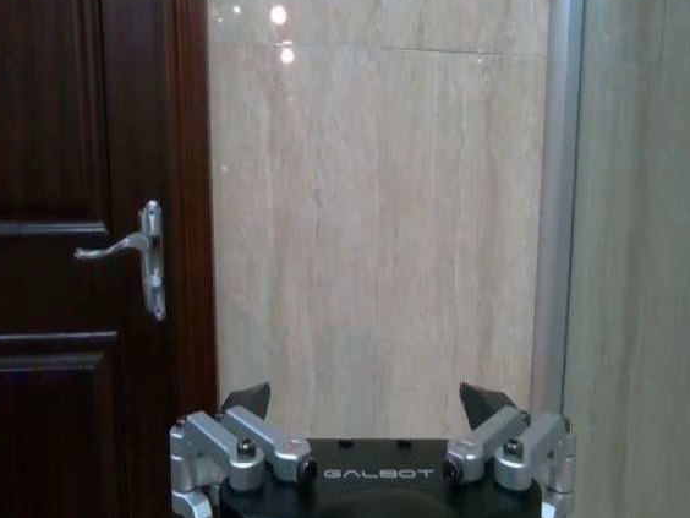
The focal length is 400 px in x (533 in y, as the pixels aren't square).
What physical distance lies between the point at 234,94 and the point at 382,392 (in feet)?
1.354

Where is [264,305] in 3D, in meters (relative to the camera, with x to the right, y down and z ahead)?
(-0.123, 0.053, 0.610)

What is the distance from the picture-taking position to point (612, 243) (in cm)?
66.4

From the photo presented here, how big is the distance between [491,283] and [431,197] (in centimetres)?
14.8

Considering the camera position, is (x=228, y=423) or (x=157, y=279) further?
(x=157, y=279)

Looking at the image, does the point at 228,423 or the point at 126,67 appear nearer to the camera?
the point at 228,423

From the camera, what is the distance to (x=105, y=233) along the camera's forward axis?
0.669 metres

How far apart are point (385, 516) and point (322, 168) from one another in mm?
514

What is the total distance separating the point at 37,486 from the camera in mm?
698

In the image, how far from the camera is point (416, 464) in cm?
13.4

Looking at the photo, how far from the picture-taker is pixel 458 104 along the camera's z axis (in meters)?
0.615

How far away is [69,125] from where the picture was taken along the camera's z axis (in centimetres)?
64.8

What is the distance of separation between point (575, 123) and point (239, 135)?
0.508 m

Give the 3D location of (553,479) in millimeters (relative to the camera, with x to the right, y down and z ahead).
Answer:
(84, 67, 159)

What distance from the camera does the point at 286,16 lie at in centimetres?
57.5

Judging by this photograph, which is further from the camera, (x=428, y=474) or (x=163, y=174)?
(x=163, y=174)

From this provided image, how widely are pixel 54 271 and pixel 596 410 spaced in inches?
37.34

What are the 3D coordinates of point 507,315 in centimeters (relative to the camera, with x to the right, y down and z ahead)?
(26.9, 7.0, 65.7)

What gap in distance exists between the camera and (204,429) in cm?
13.8

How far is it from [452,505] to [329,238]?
50.2 cm

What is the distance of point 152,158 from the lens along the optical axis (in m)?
0.664
